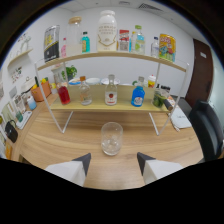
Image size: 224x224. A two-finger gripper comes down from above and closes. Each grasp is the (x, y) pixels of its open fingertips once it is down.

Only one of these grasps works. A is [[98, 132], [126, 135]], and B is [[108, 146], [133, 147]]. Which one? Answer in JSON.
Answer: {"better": "A", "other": "finger_hits_object"}

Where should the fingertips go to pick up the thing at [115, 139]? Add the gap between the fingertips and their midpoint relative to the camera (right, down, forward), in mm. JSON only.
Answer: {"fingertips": [[98, 135], [125, 136]], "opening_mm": 82, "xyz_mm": [0, 72, 261]}

